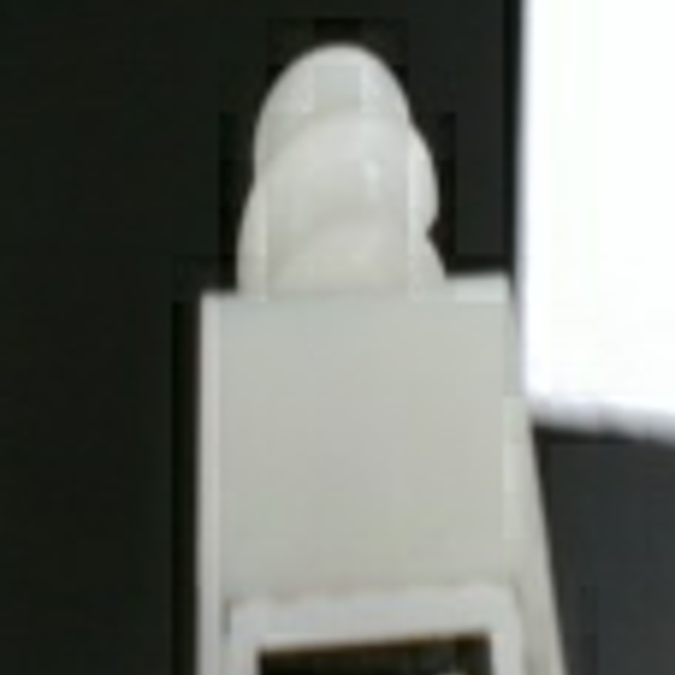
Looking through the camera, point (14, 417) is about seventeen centimetres away.
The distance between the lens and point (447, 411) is nine centimetres.
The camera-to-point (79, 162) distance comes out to eighteen centimetres.
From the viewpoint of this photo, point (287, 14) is nineteen centimetres away.
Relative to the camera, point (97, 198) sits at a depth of eighteen centimetres.
